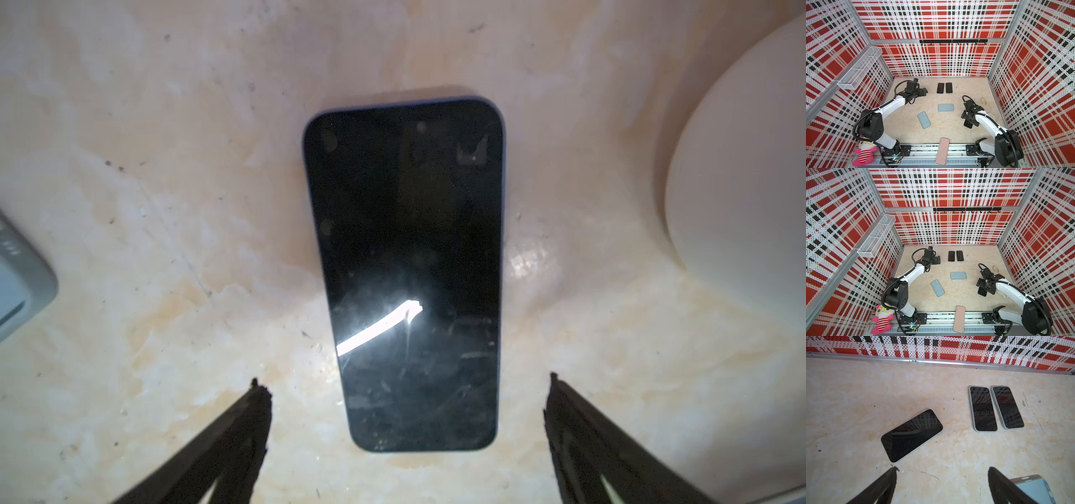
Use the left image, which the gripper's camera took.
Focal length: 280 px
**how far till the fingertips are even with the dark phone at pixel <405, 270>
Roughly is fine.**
~0.04 m

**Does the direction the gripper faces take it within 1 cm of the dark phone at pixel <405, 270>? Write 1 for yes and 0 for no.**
0

